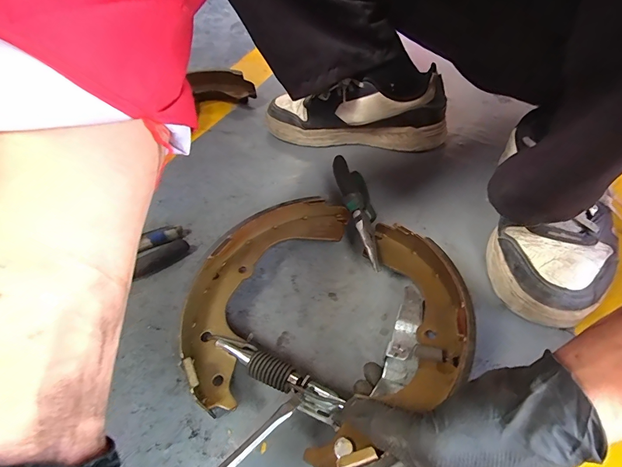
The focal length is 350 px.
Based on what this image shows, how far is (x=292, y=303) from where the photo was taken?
366mm

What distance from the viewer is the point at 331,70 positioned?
439mm

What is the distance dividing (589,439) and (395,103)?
1.313ft

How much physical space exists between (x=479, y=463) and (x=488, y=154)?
16.88 inches

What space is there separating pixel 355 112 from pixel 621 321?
0.383 meters

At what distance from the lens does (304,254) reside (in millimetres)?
404

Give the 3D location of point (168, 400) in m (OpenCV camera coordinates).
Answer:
(-0.127, 0.149, 0.311)

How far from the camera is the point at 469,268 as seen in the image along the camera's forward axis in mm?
380

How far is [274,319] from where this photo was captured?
1.167ft

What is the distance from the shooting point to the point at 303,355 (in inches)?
12.86

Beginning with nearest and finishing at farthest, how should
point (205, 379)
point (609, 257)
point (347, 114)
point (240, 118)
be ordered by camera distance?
point (205, 379), point (609, 257), point (347, 114), point (240, 118)

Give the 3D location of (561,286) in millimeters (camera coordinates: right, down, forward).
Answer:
(219, 46, 304)

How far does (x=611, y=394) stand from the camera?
0.186 metres

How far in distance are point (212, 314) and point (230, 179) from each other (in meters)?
0.247

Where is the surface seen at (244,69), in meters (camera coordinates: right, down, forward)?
(-0.144, -0.352, 0.748)

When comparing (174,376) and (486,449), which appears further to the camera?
(174,376)

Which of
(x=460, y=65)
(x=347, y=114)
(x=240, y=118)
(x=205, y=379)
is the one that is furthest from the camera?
(x=240, y=118)

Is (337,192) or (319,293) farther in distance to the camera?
(337,192)

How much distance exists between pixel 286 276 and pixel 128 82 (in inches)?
10.10

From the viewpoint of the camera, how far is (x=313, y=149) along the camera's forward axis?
1.792 ft

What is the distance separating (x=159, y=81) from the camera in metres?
0.183

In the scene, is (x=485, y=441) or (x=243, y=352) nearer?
(x=485, y=441)

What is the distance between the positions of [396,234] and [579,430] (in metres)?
0.223
